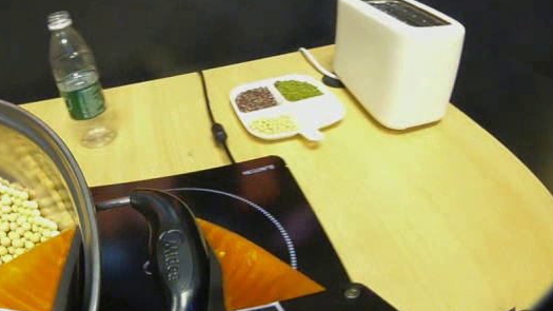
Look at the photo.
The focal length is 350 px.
Pixel 380,11 appears at a camera distance of 43.2 centimeters.
The distance of pixel 230,64 from the black induction cooktop at 265,196 is about 47.1 centimeters.
Relative to the camera, the white toaster at 397,57 sits at a depth of 38.5 centimeters.
